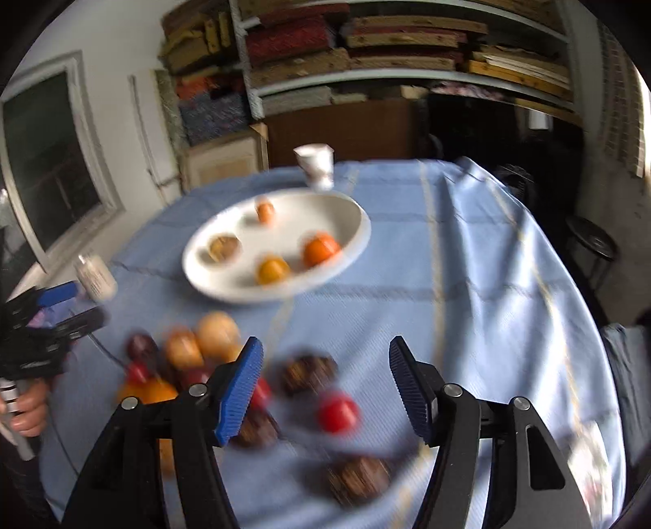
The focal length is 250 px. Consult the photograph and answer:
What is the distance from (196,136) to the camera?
4.518 feet

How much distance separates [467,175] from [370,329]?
42.5 cm

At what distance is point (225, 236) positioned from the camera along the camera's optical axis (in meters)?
0.320

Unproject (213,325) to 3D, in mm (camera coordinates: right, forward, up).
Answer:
(-110, 221, -46)

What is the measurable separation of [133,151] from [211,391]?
66.55 inches

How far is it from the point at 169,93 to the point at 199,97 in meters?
0.251

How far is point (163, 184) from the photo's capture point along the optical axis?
1.326m

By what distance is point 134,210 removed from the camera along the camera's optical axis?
1.150 metres

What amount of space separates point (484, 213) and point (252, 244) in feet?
1.248

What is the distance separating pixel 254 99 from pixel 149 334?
1408 millimetres

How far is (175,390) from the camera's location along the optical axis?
17.4 cm

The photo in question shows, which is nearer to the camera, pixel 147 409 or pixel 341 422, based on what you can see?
pixel 147 409

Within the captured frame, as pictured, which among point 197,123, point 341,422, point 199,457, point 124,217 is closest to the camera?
point 199,457

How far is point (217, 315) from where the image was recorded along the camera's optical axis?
0.232 meters

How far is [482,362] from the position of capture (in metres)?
0.173

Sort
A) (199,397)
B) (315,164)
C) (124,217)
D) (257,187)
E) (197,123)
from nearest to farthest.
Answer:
(199,397) → (315,164) → (257,187) → (124,217) → (197,123)

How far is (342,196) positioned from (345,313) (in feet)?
0.675

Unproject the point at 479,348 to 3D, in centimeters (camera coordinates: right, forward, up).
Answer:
(13.0, 18.0, -6.0)

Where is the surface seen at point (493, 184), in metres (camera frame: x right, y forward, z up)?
(0.349, 0.415, 0.196)

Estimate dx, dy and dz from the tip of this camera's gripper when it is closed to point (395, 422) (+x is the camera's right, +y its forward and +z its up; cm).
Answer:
(5.0, 3.1, -7.2)

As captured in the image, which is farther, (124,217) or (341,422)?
(124,217)

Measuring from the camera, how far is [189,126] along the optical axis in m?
1.329

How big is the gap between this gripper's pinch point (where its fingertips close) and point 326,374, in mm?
67

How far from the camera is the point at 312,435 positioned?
0.534 feet

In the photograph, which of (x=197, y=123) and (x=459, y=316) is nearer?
(x=459, y=316)

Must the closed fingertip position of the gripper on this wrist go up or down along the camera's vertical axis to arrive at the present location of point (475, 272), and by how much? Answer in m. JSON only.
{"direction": "up", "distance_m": 0.042}

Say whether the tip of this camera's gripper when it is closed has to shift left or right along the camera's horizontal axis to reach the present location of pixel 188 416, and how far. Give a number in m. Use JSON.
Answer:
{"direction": "left", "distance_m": 0.042}
